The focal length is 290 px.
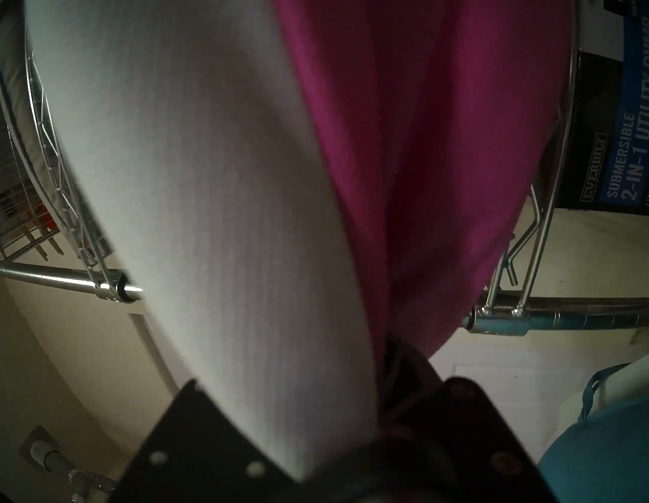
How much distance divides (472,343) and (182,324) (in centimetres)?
97.5

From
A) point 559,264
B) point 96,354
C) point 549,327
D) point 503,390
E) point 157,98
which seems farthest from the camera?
point 96,354

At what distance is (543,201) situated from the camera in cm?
15.6

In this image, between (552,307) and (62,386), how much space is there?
2679 millimetres

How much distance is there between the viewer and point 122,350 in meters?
1.295

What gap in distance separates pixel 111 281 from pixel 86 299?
125.2 centimetres

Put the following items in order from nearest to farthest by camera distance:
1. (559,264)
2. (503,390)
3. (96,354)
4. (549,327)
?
(549,327) < (559,264) < (503,390) < (96,354)

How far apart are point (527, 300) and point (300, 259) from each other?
20.5 cm

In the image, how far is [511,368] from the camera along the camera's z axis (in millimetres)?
860

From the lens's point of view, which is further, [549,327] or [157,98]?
[549,327]

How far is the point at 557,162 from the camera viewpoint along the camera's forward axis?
0.141 m

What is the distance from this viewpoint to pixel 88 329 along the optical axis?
129.4 cm

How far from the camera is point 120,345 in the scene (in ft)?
4.196

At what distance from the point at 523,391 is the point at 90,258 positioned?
120.9 centimetres

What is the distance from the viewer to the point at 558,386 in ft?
2.758

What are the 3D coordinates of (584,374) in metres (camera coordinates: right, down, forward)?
(0.849, 0.403, 0.788)

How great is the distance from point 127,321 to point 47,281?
1025 mm

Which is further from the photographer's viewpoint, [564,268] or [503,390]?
[503,390]

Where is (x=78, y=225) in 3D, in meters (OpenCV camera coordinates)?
(-0.235, -0.025, 0.250)

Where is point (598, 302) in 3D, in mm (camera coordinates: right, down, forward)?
(210, 39, 187)

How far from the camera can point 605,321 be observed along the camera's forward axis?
18.2cm

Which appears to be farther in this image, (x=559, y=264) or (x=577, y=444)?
(x=559, y=264)

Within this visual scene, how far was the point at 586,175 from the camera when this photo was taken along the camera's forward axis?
177 millimetres
